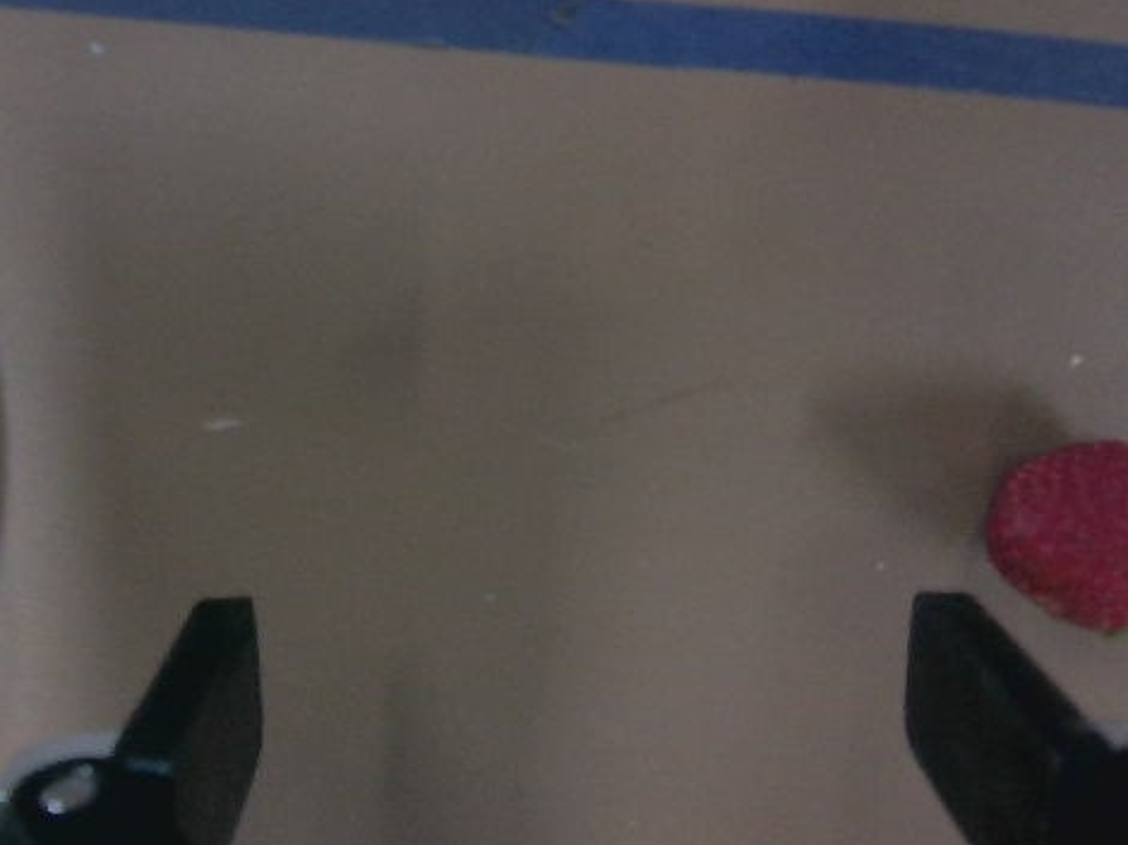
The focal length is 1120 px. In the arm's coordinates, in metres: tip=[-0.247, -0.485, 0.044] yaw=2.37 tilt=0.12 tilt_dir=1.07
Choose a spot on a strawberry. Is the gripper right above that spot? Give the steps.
Strawberry: pixel (1090, 522)
Where the gripper would land: (559, 490)
Offset right in the image: about 0.083 m
Offset up in the image: about 0.003 m
Image right, in the arm's axes = (cos(yaw), sin(yaw)) = (cos(2.37), sin(2.37)) = (-0.717, 0.697)
Image up, in the arm's axes = (-sin(yaw), cos(yaw)) = (-0.697, -0.717)
Move = offset right * image right + offset up * image up = 0.083 * (-0.717, 0.697) + 0.003 * (-0.697, -0.717) = (-0.062, 0.056) m
Target = tip + move = (-0.247, -0.485) + (-0.062, 0.056) = (-0.309, -0.429) m
Length of the move = sqrt((-0.062)^2 + 0.056^2) = 0.084 m
Lined up (within 0.02 m)? 0.084 >= 0.02, so no
